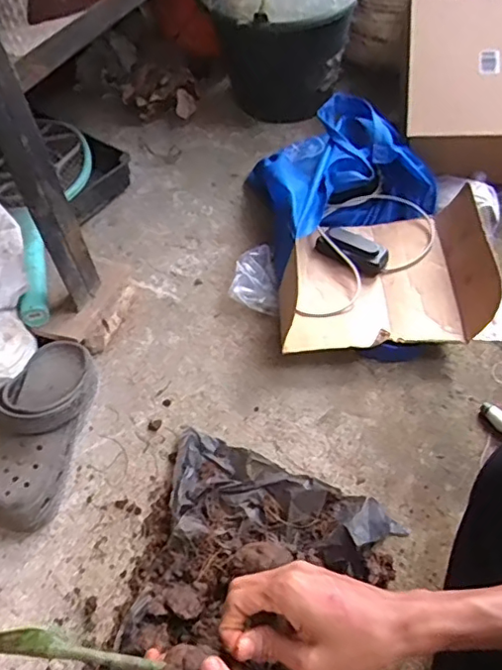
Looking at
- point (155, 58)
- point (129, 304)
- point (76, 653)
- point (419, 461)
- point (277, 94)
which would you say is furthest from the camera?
point (155, 58)

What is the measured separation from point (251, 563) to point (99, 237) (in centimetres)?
61.1

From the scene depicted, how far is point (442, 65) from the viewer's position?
945mm

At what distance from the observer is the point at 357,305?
80.3 centimetres

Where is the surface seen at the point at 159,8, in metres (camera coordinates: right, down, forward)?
(-0.186, -0.672, 1.239)

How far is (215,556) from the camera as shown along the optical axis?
24.55 inches

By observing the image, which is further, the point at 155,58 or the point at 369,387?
the point at 155,58

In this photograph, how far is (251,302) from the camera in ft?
2.765

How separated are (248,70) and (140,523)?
81.4 centimetres

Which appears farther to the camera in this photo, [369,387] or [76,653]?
[369,387]

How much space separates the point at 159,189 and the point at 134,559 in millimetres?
637

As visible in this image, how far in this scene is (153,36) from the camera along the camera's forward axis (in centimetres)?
126.0

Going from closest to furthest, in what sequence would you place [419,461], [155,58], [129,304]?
[419,461] < [129,304] < [155,58]

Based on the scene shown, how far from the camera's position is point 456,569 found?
1.411 ft

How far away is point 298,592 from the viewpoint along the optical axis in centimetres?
36.1

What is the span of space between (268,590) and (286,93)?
0.905 metres

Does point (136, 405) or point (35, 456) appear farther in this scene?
point (136, 405)

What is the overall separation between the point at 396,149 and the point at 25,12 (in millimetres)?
544

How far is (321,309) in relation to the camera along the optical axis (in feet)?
2.656

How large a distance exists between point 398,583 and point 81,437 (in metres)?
0.419

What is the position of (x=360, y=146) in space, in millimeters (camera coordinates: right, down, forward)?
(174, -294, 909)

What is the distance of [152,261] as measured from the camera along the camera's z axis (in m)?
0.916

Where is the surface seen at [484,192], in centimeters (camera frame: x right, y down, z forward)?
(35.2, -21.2, 85.5)
